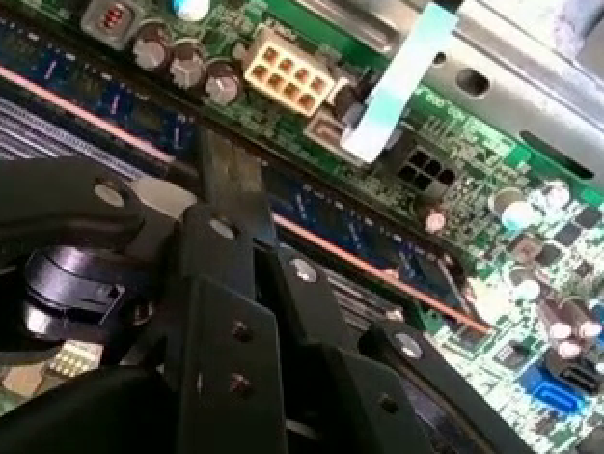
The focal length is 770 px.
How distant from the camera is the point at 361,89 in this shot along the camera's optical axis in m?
0.176

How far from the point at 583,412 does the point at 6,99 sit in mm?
193

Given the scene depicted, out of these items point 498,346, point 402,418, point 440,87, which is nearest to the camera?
point 402,418

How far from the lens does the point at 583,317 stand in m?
0.218

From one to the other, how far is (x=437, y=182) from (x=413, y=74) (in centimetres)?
3.0

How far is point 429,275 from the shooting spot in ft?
0.622

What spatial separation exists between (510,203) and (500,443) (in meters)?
0.099

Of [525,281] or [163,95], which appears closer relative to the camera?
[163,95]

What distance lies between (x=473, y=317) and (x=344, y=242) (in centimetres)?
3.8

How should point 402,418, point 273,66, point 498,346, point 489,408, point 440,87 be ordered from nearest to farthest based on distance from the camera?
point 402,418
point 489,408
point 273,66
point 440,87
point 498,346

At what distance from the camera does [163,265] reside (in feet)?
0.368

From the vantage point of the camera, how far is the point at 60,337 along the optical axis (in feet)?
0.343

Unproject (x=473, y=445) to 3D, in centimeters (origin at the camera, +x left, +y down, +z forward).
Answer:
(-2.3, 2.9, 10.8)

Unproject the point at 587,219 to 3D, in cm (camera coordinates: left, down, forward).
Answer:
(-7.4, -0.2, 21.3)

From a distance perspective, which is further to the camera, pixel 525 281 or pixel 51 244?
pixel 525 281

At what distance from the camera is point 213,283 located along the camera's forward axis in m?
0.098

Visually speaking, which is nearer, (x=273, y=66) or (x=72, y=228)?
(x=72, y=228)

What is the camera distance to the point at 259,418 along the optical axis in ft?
0.258

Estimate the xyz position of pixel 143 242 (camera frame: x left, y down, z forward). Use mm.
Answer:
(24, 2, 113)

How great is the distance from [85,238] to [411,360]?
0.052m

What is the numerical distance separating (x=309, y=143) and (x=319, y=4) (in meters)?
0.033

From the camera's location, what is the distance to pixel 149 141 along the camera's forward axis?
15.5 centimetres

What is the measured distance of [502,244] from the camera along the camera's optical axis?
0.214 meters
